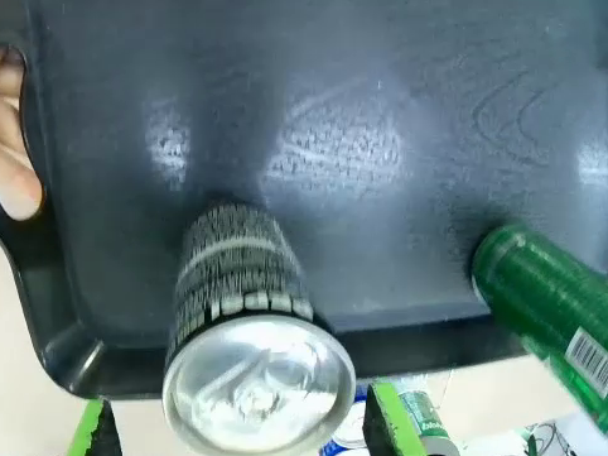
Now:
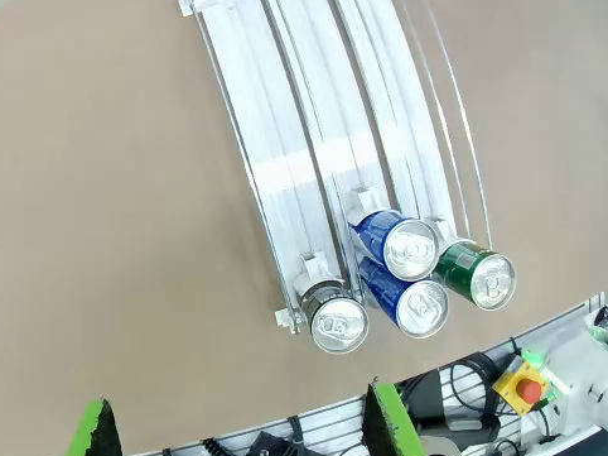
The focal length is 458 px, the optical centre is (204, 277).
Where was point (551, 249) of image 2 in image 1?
[505, 384]
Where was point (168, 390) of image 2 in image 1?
hidden
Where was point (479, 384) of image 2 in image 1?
hidden
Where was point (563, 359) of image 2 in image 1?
[480, 452]
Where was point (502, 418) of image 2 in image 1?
out of view
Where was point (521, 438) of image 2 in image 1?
out of view
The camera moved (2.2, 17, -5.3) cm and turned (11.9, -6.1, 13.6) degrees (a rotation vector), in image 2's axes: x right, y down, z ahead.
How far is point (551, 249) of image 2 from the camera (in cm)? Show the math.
In image 1: (505, 384)
Lens distortion: too large to triangulate
Estimated depth ≈ 48.1 cm
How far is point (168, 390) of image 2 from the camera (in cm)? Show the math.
In image 1: hidden, so can't triangulate
Estimated depth ≈ 54.7 cm
